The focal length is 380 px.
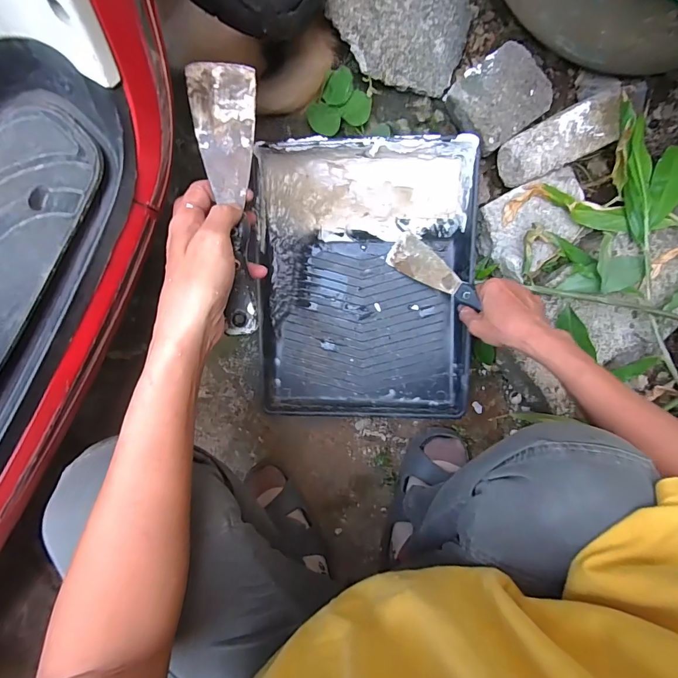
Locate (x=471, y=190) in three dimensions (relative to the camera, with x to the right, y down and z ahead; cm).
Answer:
(16.4, -18.3, 47.4)

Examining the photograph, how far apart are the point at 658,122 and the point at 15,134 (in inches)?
31.18

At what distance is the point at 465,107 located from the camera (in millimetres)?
527

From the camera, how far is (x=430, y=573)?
10.90 inches

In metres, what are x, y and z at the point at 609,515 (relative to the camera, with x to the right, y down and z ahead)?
(0.166, 0.109, 0.236)

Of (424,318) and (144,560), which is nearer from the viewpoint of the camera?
(144,560)

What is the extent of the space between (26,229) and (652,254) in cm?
68.2

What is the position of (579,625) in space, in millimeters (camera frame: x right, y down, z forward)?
(128, 152, 204)

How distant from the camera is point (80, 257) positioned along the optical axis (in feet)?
0.868

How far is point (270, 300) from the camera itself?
0.540 meters

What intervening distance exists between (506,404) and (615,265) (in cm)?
24.6

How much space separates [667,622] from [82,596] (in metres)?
0.315

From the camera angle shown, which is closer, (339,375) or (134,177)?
(134,177)

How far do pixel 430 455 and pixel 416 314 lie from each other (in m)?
0.218

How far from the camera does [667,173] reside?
51.0cm

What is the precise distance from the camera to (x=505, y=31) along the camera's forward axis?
55.7cm

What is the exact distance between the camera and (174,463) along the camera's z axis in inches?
9.85

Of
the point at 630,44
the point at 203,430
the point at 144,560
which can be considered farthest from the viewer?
the point at 203,430

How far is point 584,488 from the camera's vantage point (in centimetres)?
24.4

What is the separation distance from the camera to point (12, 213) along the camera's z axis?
0.269 m

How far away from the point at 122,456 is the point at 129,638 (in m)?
0.109

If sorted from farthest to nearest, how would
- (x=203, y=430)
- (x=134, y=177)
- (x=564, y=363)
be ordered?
(x=203, y=430), (x=564, y=363), (x=134, y=177)
